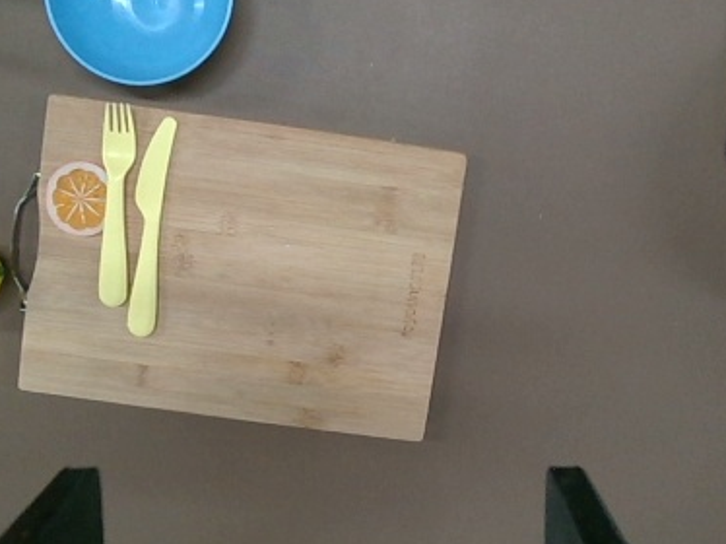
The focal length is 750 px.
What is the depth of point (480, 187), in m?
0.610
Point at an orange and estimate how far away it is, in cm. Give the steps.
Pixel: (80, 181)
Edge pixels: (76, 162), (76, 234)
Size in pixels = 234 − 162 = 72 px
Physical size ≈ 5.6 cm
Depth = focal length × physical size / size in pixels = 750 × 5.6 / 72 = 58.3 cm
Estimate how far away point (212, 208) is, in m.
0.589
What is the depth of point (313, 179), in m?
0.589
